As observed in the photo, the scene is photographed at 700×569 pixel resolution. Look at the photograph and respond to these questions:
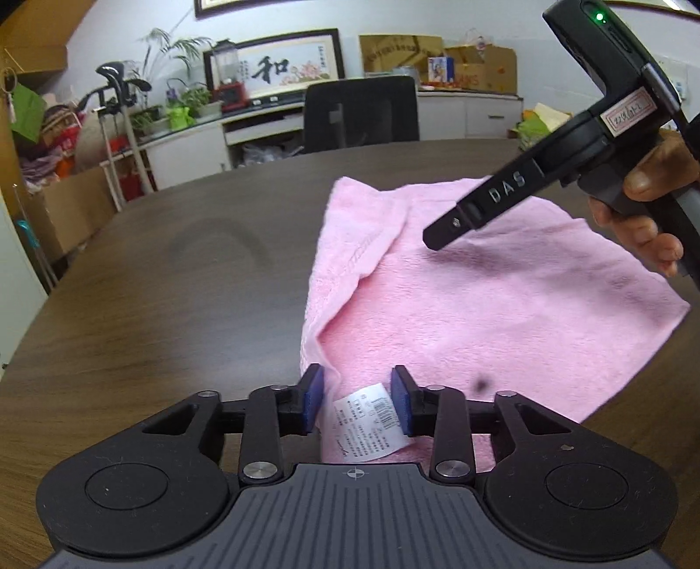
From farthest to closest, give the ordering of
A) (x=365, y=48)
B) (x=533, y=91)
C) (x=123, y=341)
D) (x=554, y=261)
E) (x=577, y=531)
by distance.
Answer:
(x=365, y=48) → (x=533, y=91) → (x=554, y=261) → (x=123, y=341) → (x=577, y=531)

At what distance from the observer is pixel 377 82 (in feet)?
3.25

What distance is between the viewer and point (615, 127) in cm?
11.6

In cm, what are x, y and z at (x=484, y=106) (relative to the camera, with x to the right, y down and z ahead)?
(69.1, -104.5, 147.4)

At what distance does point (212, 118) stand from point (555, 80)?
176.8cm

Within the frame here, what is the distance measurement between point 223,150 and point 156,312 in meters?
1.40

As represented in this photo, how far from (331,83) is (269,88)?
905 mm

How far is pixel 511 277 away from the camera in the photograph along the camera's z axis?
21.6 centimetres

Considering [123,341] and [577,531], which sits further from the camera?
[123,341]

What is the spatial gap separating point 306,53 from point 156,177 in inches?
45.68

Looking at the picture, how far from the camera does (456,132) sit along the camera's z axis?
1546 mm

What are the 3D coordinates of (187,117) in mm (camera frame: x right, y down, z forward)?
(-835, -877, 1267)

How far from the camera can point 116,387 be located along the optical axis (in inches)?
6.60

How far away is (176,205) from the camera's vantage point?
442 mm

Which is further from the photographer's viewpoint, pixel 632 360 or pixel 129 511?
pixel 632 360

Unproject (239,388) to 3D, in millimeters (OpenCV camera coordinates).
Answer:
(-65, 51, 167)

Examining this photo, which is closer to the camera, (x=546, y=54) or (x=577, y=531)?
(x=577, y=531)

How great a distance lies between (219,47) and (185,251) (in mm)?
1753

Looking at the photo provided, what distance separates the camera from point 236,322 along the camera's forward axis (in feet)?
0.69

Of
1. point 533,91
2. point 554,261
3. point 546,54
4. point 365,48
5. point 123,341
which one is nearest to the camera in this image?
point 123,341

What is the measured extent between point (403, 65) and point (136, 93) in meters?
1.59

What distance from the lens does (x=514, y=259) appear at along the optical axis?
0.23 m

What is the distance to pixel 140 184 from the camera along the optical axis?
4.407 feet
